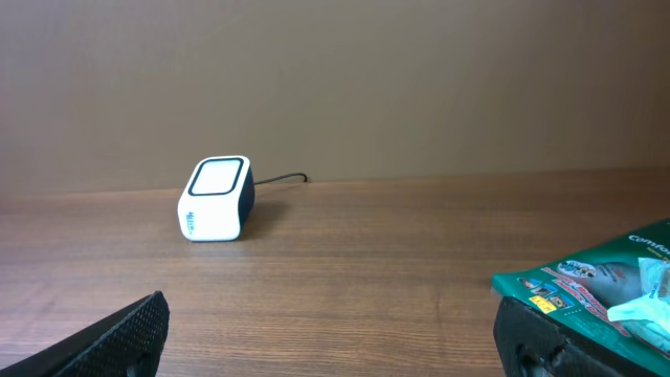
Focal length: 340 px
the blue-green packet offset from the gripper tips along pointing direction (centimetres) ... 19.3
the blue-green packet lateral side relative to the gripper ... right
